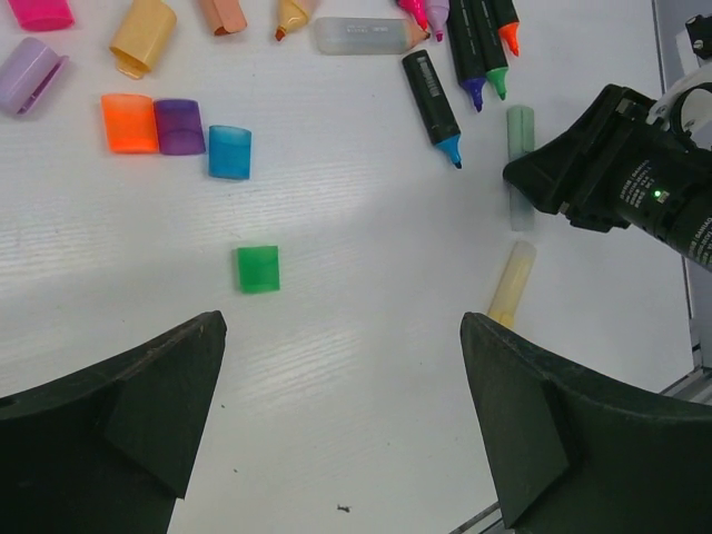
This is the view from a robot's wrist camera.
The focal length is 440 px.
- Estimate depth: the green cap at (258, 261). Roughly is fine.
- 0.28m.
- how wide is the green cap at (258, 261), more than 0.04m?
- no
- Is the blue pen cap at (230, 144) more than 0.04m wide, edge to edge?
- no
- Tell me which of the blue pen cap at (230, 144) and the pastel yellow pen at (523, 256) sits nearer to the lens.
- That would be the blue pen cap.
